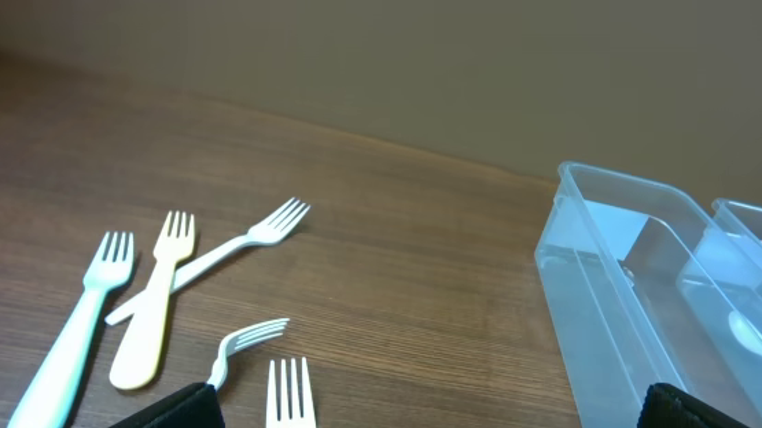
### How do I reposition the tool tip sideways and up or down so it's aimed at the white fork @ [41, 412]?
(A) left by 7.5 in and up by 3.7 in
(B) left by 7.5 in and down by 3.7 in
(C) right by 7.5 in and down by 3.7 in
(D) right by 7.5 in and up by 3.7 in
B

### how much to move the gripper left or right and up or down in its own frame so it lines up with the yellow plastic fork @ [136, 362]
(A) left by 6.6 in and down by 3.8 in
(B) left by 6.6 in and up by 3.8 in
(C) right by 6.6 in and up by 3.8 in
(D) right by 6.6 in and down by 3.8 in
A

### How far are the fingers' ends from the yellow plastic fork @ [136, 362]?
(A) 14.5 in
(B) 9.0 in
B

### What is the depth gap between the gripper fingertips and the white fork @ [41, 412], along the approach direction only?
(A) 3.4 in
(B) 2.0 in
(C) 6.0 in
A

